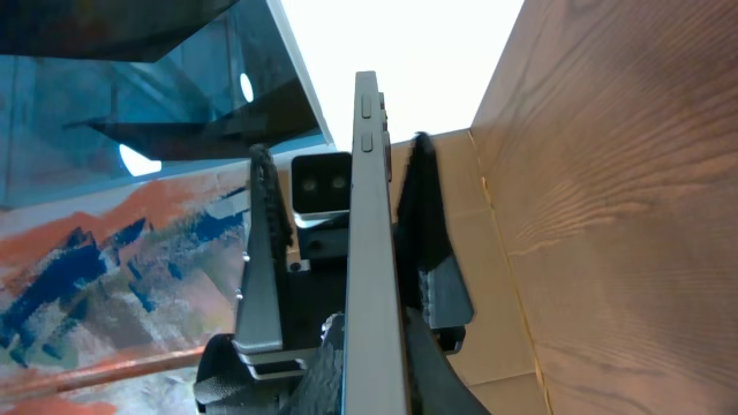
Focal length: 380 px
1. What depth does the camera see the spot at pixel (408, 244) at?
I'd say 0.186 meters.
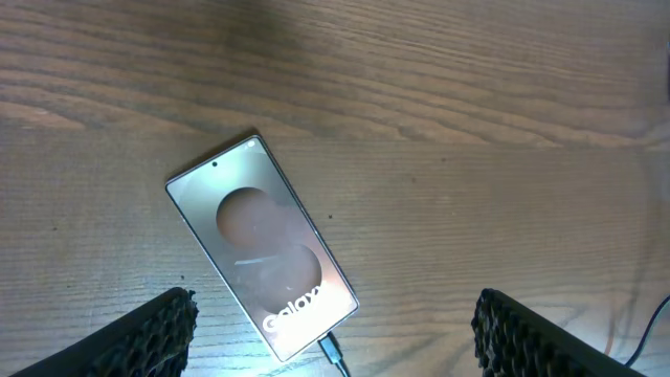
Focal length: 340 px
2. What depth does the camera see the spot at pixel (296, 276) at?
I'd say 0.268 meters.
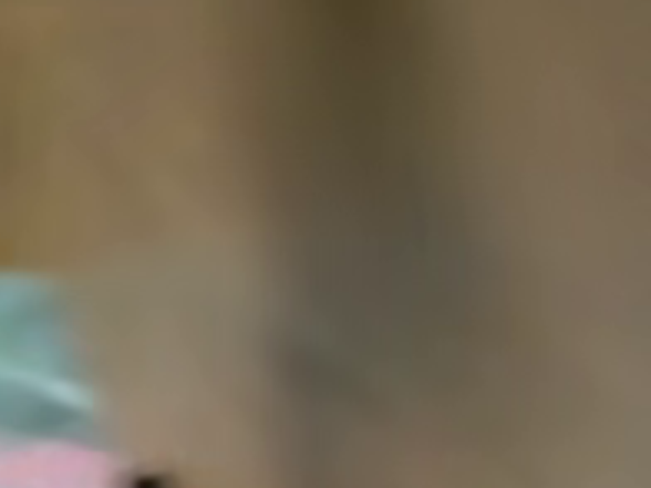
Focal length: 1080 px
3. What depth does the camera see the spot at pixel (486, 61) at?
I'd say 0.272 meters.
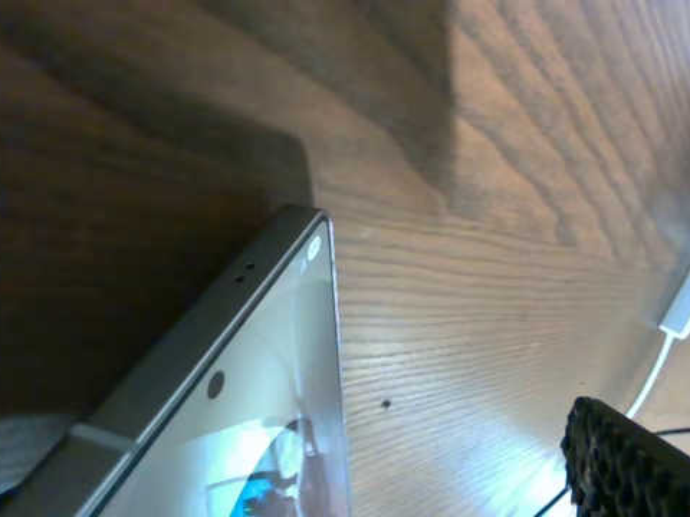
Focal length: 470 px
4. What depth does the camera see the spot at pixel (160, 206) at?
I'd say 0.079 meters.
